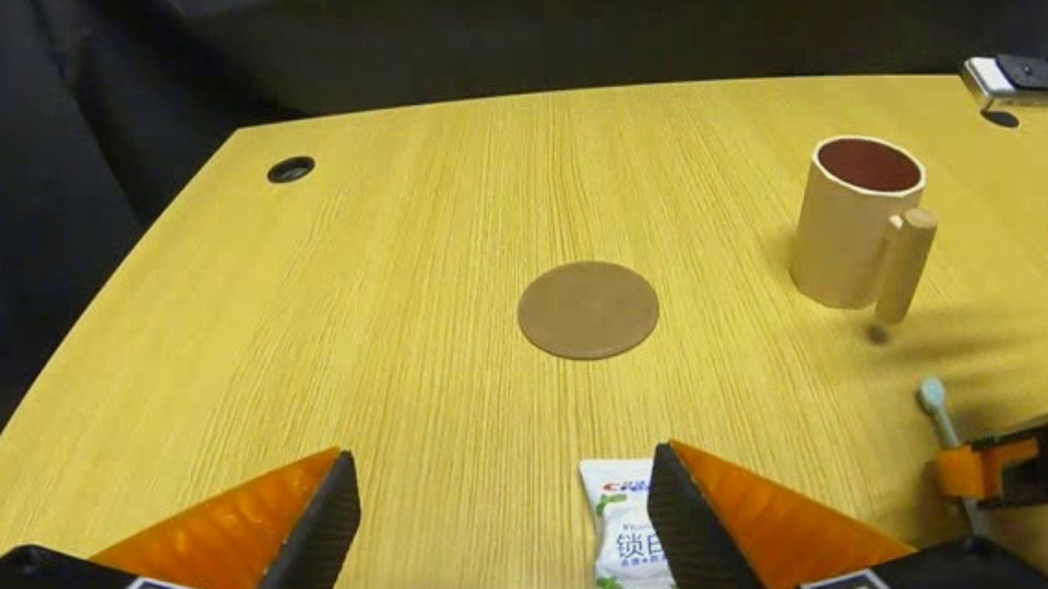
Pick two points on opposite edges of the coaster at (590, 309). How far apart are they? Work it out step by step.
Real size ≈ 8.0 cm
Edge pixels: (518, 311), (658, 311)
Size in the image = 658 - 518 = 140 px
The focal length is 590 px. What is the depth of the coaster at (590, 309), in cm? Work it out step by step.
Distance from the camera = focal length · real size / size in the image = 590 · 8.0 / 140 = 33.7 cm
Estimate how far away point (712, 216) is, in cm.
37.3
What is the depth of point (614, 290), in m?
0.333
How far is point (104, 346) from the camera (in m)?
0.335
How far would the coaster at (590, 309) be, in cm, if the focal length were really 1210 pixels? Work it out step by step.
Distance from the camera = focal length · real size / size in the image = 1210 · 8.0 / 140 = 69.1 cm
